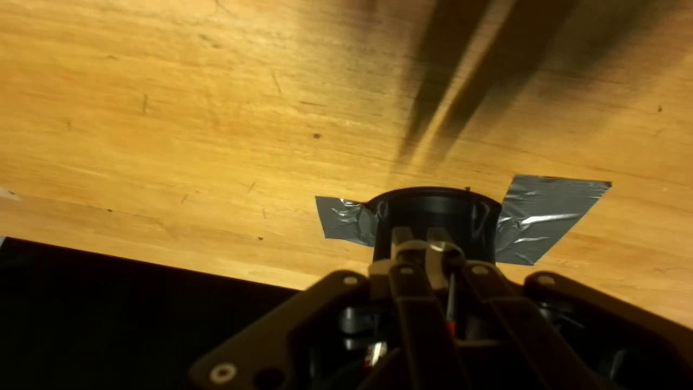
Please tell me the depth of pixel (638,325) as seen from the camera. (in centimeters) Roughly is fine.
10

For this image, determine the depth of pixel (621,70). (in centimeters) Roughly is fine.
15

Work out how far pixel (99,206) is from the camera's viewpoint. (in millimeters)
358

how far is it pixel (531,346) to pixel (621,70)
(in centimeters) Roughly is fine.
12

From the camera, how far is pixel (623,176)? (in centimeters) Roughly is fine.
21

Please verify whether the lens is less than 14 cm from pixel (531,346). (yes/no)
Yes.

